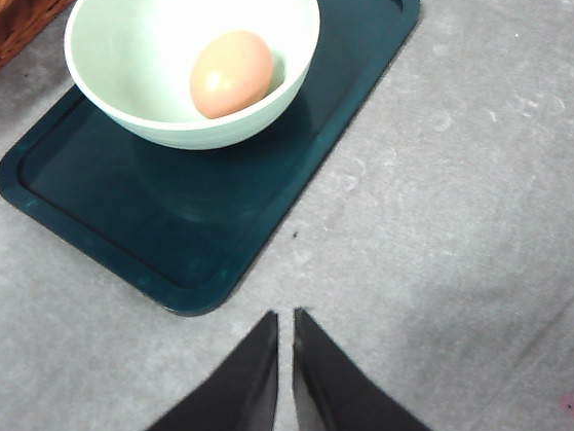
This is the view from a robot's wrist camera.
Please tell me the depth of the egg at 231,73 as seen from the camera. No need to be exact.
around 0.26 m

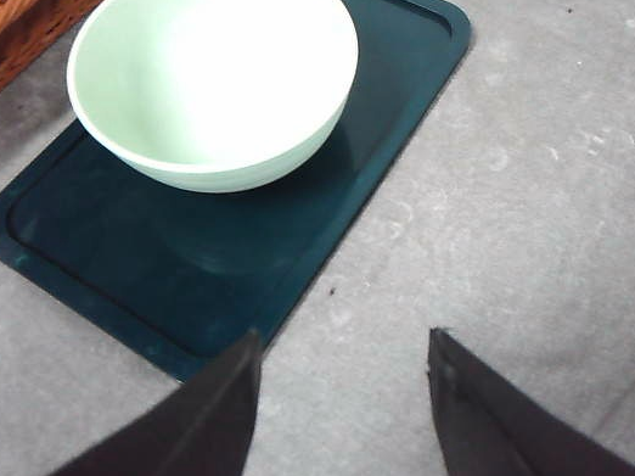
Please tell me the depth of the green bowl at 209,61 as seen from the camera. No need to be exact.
around 0.31 m

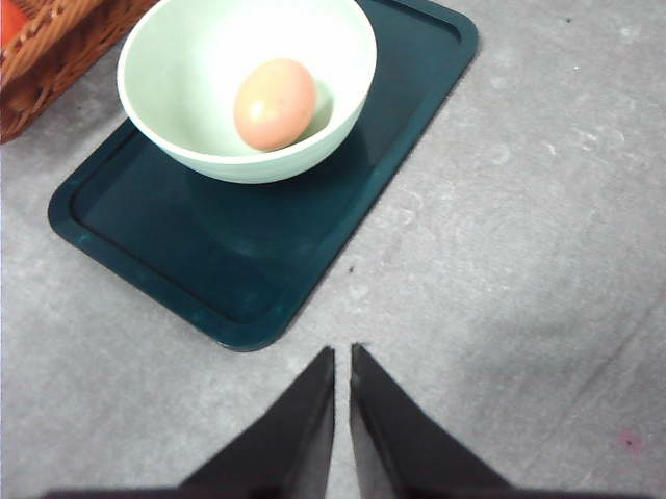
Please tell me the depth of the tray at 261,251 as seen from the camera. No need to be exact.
around 0.27 m

